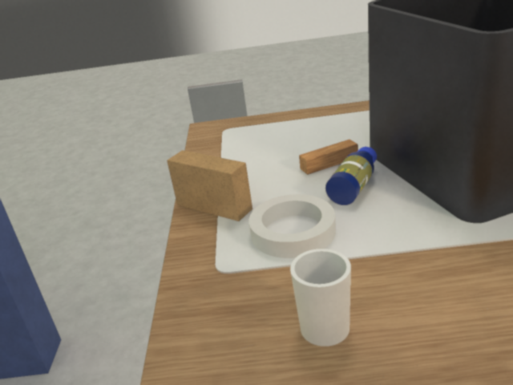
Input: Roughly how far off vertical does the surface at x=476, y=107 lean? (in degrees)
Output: 0°
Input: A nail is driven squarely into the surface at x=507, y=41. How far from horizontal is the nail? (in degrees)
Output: 0°
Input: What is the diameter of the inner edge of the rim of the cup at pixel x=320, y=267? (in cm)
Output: 5 cm
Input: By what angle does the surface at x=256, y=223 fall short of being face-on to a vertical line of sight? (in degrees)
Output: 0°
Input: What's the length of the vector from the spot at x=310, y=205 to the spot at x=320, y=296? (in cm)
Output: 23 cm
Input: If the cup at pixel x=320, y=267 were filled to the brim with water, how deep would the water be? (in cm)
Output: 7 cm
